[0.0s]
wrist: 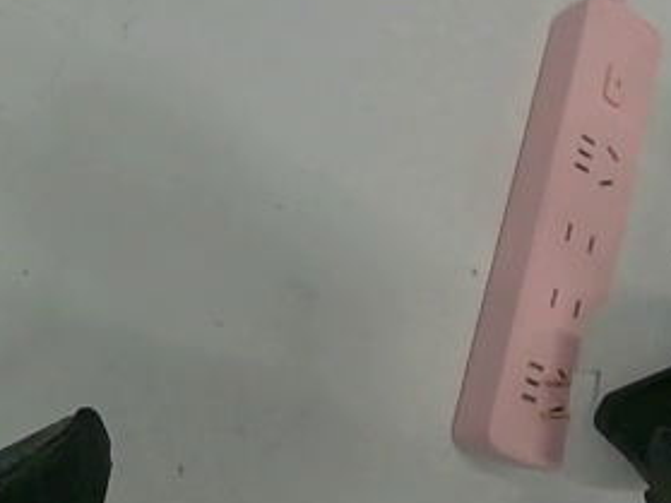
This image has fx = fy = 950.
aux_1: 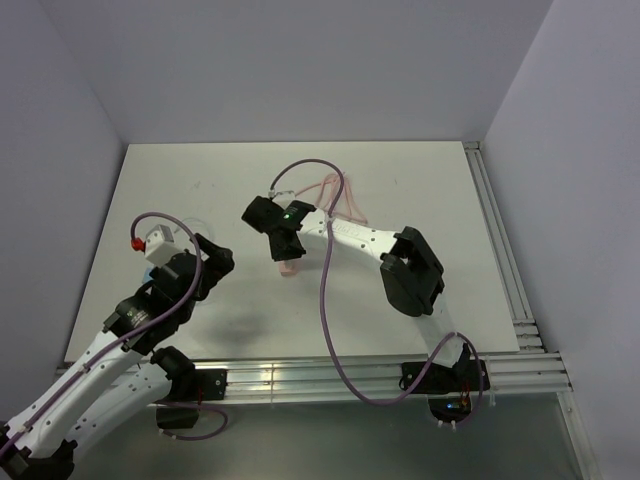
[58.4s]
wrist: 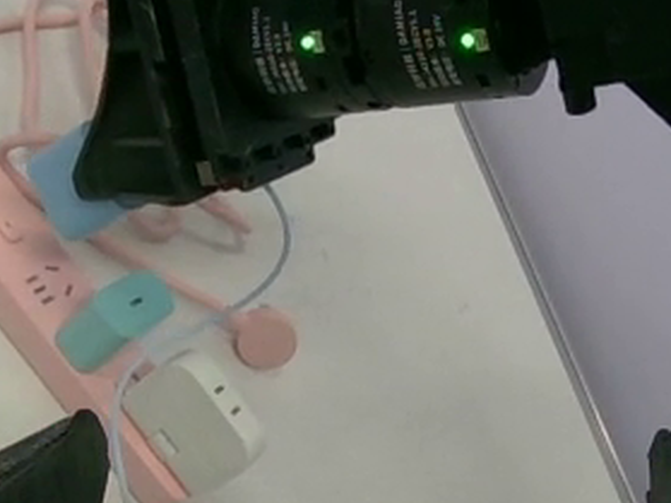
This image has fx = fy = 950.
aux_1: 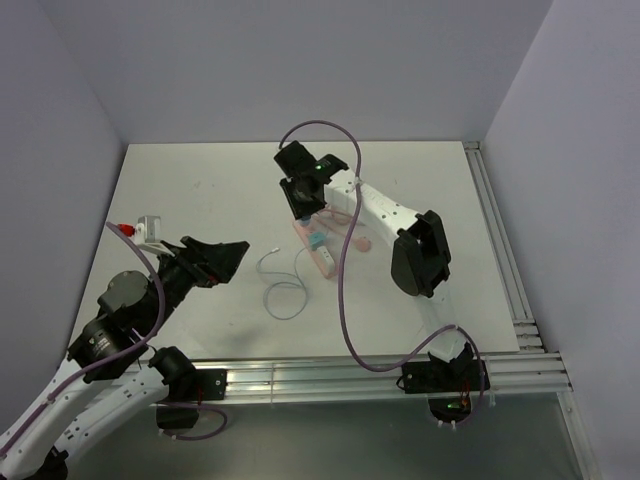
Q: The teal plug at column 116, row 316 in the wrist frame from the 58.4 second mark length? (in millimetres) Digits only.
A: 59
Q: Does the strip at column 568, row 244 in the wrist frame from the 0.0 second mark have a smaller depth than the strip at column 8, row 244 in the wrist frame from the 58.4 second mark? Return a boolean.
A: True
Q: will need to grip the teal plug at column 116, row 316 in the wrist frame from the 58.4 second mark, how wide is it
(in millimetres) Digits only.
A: 28
